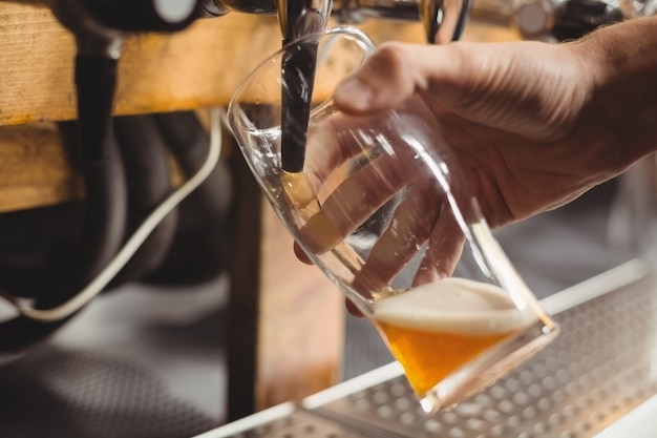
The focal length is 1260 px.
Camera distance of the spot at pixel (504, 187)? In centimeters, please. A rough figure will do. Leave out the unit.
61
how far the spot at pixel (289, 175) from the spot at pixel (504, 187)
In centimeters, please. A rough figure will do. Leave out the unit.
16
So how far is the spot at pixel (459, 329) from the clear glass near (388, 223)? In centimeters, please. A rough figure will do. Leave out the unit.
5
